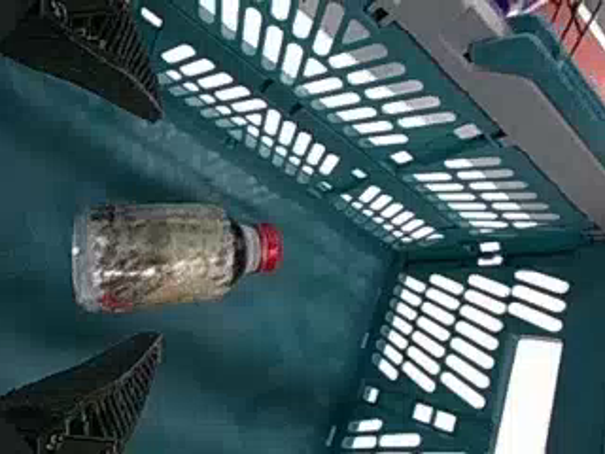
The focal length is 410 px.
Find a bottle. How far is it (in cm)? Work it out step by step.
Position in the image: (174, 258)
Edge pixels: (175, 204), (179, 302)
Apparent size = sqrt((179 - 175)**2 + (302 - 204)**2) = 98 px
Physical size ~ 6.1 cm
Distance = focal length * physical size / apparent size = 410 * 6.1 / 98 = 25.5 cm
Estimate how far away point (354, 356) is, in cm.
39.5
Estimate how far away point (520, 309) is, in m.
0.29
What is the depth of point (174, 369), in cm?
30.8
